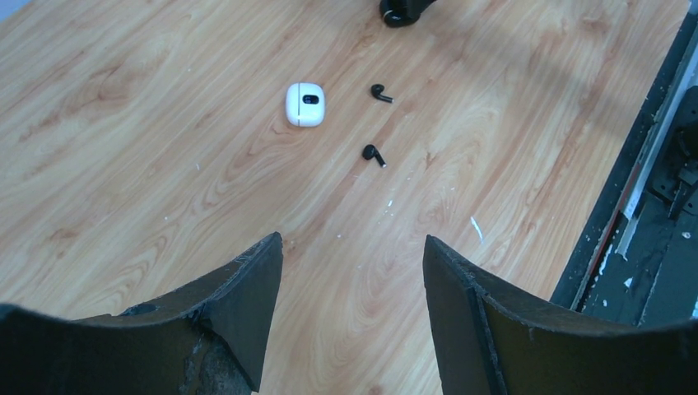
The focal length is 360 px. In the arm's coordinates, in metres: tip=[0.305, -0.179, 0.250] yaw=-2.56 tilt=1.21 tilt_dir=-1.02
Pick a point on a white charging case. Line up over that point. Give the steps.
White charging case: pixel (304, 95)
Going straight down, the gripper lands at: (333, 287)
Offset right in the picture ≈ -0.042 m
Offset up in the picture ≈ 0.212 m
Picture right, in the arm's axes = (cos(yaw), sin(yaw)) = (cos(-2.56), sin(-2.56)) = (-0.836, -0.549)
Picture up, in the arm's axes = (-sin(yaw), cos(yaw)) = (0.549, -0.836)
Move = offset right × picture right + offset up × picture up = -0.042 × (-0.836, -0.549) + 0.212 × (0.549, -0.836) = (0.151, -0.154) m
New position = tip + move = (0.305, -0.179) + (0.151, -0.154) = (0.456, -0.333) m
Distance to move = √(0.151² + (-0.154)²) = 0.216 m
Lined up before moving (within 0.02 m)? 0.216 ≥ 0.02, so no
